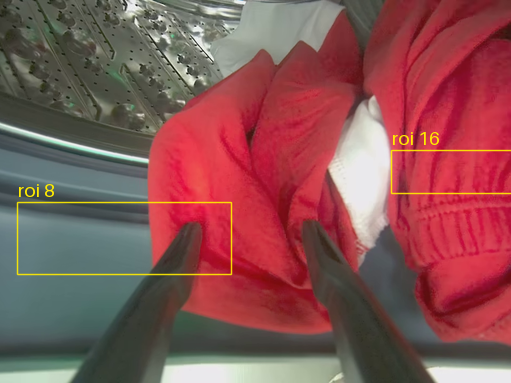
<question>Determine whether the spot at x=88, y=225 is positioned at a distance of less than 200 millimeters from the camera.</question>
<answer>yes</answer>
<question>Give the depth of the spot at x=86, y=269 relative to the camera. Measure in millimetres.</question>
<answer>122</answer>
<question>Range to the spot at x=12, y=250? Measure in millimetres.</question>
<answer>109</answer>
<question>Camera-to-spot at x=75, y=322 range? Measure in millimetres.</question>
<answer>114</answer>
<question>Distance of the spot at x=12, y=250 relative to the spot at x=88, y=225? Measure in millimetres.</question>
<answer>31</answer>
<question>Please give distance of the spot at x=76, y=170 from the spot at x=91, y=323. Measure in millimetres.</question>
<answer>79</answer>
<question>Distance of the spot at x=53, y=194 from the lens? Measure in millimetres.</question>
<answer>128</answer>
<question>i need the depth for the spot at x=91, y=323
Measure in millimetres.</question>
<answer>117</answer>
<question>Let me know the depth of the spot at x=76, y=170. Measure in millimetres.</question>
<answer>138</answer>
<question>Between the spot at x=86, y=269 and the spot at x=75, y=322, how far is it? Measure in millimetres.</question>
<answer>23</answer>
